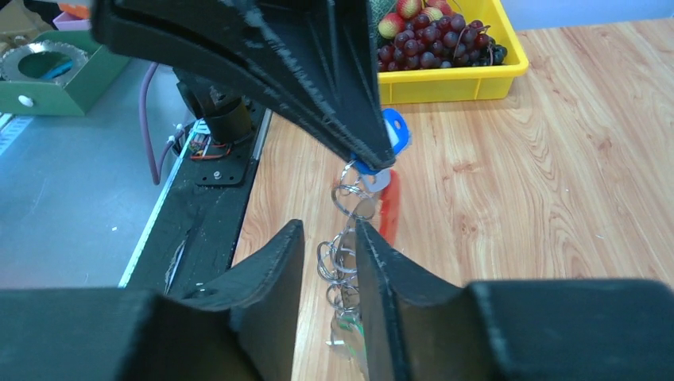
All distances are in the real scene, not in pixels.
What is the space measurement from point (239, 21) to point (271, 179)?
14.42 inches

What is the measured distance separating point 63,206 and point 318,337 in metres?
0.419

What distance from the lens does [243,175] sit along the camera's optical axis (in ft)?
1.552

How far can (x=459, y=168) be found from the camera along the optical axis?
1.454 ft

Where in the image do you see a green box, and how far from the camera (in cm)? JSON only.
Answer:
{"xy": [75, 82], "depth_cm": 59.4}

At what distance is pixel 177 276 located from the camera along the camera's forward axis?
39.6 centimetres

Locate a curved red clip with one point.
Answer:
(389, 209)

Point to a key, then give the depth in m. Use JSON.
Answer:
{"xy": [394, 131], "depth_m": 0.175}

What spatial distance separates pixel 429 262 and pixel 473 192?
111mm

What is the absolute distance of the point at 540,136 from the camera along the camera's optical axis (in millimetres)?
458

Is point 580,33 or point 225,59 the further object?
point 580,33

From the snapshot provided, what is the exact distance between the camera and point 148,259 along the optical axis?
413mm

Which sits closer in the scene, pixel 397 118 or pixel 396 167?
pixel 397 118

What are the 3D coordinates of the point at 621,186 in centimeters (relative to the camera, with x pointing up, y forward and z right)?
(0.2, 39.7, 33.9)

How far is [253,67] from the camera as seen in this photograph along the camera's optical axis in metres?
0.131

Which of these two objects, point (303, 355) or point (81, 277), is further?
point (81, 277)

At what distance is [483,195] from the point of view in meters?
0.414

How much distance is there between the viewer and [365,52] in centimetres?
15.5

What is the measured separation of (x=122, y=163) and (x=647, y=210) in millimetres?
697

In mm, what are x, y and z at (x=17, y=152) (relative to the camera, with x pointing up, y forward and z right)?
(63, 578, -542)
